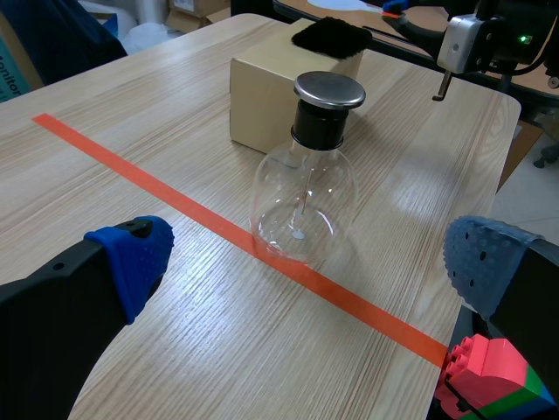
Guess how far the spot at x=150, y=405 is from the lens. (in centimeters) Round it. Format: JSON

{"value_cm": 23}

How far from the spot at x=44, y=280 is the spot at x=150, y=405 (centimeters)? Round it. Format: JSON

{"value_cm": 20}

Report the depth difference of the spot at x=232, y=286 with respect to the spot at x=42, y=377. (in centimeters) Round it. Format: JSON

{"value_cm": 23}

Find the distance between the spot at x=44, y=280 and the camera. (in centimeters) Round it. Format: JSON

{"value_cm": 7}

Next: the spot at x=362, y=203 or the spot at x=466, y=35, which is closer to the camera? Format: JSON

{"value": "spot at x=466, y=35"}

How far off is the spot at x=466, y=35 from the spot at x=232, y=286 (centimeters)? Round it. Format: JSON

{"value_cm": 28}

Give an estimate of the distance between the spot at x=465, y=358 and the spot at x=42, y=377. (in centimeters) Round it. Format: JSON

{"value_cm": 27}

